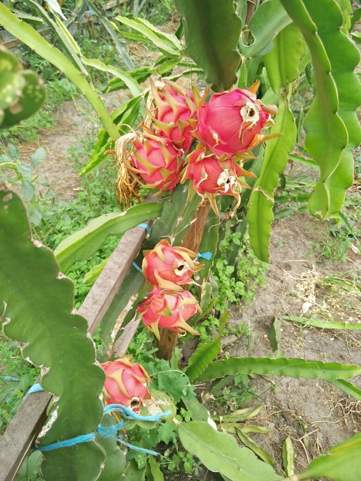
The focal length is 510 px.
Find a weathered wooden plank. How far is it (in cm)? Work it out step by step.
Pixel: (111, 277)
Opposite edges: (88, 329), (148, 222)
Apparent span = √((148 − 88)² + (329 − 222)²) = 123 px
Actual span ≈ 21.1 cm
Distance = focal length × actual span / apparent span = 510 × 21.1 / 123 = 87.5 cm
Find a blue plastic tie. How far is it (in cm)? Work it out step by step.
Pixel: (108, 430)
Opposite edges: (34, 448), (170, 413)
Apparent span = √((170 − 34)² + (448 − 413)²) = 140 px
Actual span ≈ 21.7 cm
Distance = focal length × actual span / apparent span = 510 × 21.7 / 140 = 79.0 cm
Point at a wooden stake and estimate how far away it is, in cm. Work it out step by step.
Pixel: (194, 246)
Opposite edges: (162, 359), (204, 201)
Apparent span = √((204 − 162)² + (359 − 201)²) = 163 px
Actual span ≈ 36.1 cm
Distance = focal length × actual span / apparent span = 510 × 36.1 / 163 = 113.0 cm
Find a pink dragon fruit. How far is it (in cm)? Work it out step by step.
Pixel: (233, 121)
Opposite edges: (195, 136), (275, 105)
Apparent span = √((275 − 195)² + (136 − 105)²) = 86 px
Actual span ≈ 12.7 cm
Distance = focal length × actual span / apparent span = 510 × 12.7 / 86 = 75.3 cm
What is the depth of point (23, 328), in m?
0.64
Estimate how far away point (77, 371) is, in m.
0.69
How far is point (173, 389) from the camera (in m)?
1.12
